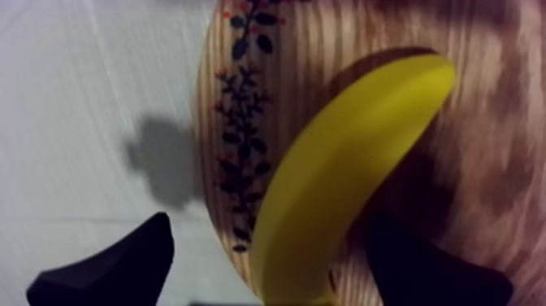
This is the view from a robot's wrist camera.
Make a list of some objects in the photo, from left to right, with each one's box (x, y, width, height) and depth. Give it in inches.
1. round wooden board: [196, 0, 350, 305], 4.8 in
2. yellow banana: [250, 55, 206, 250], 3.8 in

